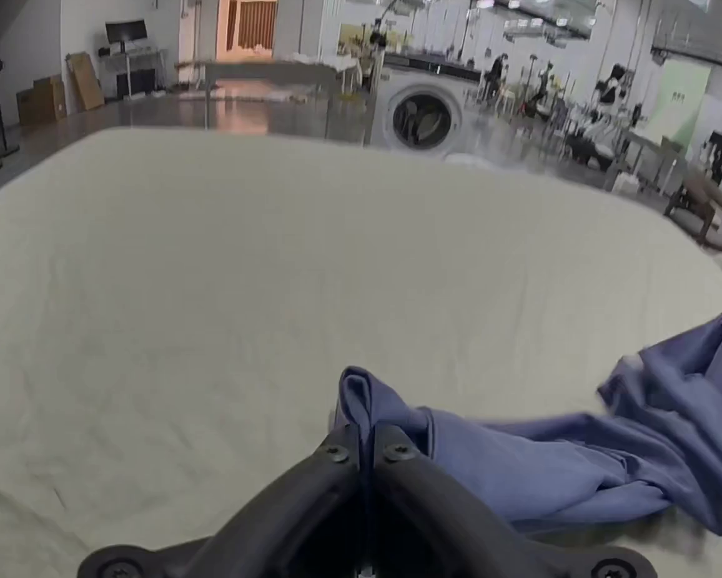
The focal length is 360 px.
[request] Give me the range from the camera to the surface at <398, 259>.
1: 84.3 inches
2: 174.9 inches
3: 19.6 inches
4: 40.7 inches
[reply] 3
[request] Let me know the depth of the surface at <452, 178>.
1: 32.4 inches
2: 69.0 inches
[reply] 1
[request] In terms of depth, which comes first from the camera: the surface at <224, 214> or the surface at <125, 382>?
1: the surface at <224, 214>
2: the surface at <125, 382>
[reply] 2
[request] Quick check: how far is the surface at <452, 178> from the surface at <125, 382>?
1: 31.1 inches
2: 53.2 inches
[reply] 1
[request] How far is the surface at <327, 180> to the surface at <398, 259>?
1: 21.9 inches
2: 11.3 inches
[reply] 2
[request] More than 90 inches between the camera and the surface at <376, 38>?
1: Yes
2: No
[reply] 1
